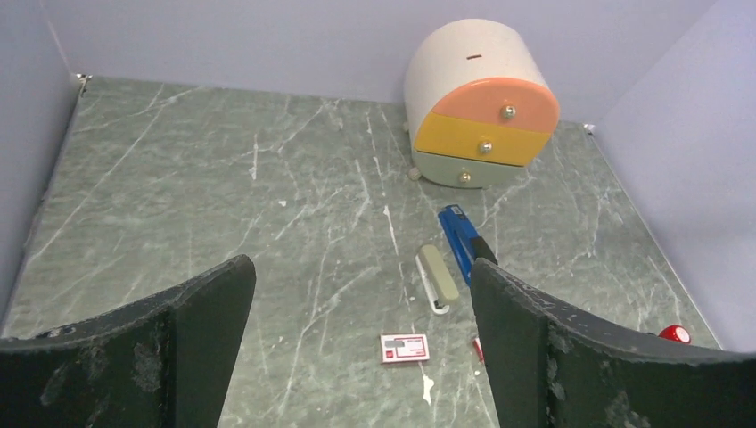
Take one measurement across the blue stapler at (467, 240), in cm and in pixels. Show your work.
Actual size ≈ 5.6 cm
Edges: (451, 249), (479, 235)
Size in pixels = √((479 - 451)² + (249 - 235)²) = 31 px
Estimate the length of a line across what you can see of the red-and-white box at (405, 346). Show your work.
Actual size ≈ 6.6 cm
Edges: (381, 349), (427, 345)
Size in pixels = √((427 - 381)² + (349 - 345)²) = 46 px
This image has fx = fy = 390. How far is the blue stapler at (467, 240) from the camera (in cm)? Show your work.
Distance = focal length · actual size / size in pixels = 390 · 5.6 / 31 = 70.5 cm
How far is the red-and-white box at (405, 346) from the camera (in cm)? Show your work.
Distance = focal length · actual size / size in pixels = 390 · 6.6 / 46 = 56.0 cm
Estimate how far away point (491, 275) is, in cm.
12.4
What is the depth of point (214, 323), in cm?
11.1
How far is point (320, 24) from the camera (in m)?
0.677
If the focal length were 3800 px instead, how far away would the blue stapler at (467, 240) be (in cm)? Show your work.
Distance = focal length · actual size / size in pixels = 3800 · 5.6 / 31 = 686.5 cm
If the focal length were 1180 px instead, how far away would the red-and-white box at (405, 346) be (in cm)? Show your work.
Distance = focal length · actual size / size in pixels = 1180 · 6.6 / 46 = 169.3 cm
